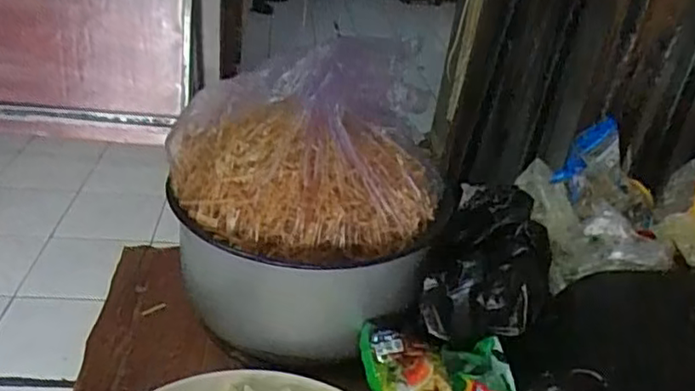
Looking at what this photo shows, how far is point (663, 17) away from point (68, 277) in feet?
4.99

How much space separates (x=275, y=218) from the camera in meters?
0.46

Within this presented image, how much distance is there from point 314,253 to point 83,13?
2017 mm

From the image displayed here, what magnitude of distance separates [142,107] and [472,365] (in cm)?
213.4

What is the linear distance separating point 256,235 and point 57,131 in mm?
2203

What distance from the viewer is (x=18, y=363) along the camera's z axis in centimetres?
151.6

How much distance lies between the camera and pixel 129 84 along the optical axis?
232.4cm

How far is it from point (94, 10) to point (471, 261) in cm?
207.8

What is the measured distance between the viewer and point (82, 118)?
231.8cm

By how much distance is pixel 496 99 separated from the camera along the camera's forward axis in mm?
1834

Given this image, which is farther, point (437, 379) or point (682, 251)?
point (682, 251)

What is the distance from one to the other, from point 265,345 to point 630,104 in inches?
29.10

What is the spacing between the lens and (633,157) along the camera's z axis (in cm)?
109.6

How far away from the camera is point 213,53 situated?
84.35 inches

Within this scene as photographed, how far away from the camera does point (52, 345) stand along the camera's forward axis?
152.9 cm

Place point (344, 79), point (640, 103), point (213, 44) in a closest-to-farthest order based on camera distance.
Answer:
1. point (344, 79)
2. point (640, 103)
3. point (213, 44)

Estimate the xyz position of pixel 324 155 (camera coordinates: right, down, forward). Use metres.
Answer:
(-0.017, -0.029, 0.466)

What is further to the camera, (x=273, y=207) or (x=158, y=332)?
(x=158, y=332)

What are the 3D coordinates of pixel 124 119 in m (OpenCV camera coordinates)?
(-0.830, -0.283, 2.370)

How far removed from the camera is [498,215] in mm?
523

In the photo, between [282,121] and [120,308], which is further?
[120,308]

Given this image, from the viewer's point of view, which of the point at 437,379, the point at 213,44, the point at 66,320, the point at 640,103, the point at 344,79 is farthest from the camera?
the point at 213,44

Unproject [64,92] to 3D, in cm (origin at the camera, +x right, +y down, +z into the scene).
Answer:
(-103.4, -37.7, 232.2)
